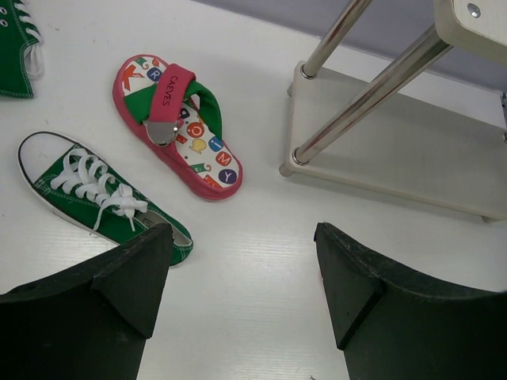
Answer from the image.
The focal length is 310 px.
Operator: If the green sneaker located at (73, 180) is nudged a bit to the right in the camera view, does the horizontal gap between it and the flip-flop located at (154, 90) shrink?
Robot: yes
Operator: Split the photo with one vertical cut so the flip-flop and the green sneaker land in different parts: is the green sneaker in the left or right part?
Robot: left
